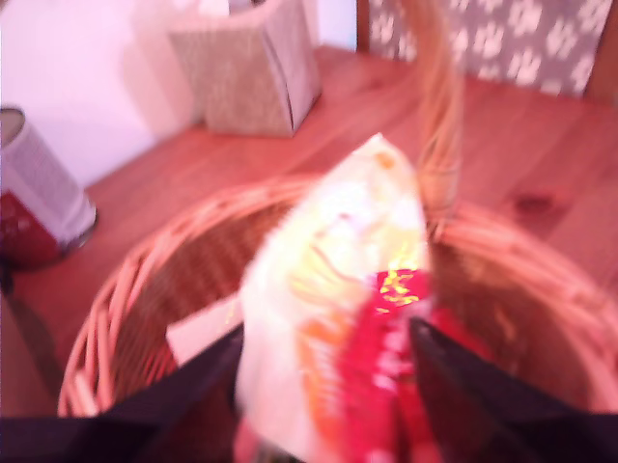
Q: Given point (x=579, y=373) and the basket at pixel (x=125, y=327), return the one closer to the camera.
A: Should be point (x=579, y=373).
Q: If I'm looking through this camera, how far away is point (x=204, y=449)? Answer in centimeters. Roughly is fine.
A: Maybe 10 centimeters.
Q: What's the range from the camera to point (x=381, y=134)? Answer in centimeters. Roughly is fine.
A: It's roughly 43 centimeters from the lens.
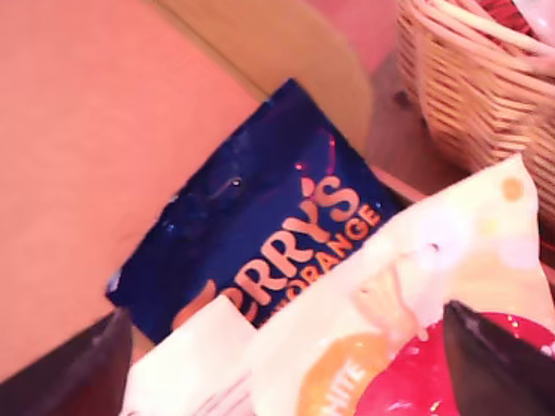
Q: Given point (x=516, y=157) and point (x=512, y=345), return the one closer to the camera.
A: Should be point (x=512, y=345).
Q: If I'm looking through this camera, how far away is point (x=273, y=379)? Answer in centimeters. Roughly is fine.
A: Maybe 21 centimeters.
Q: What's the range from the camera to point (x=299, y=315)? Answer in centimeters. Roughly is fine.
A: It's roughly 22 centimeters from the lens.
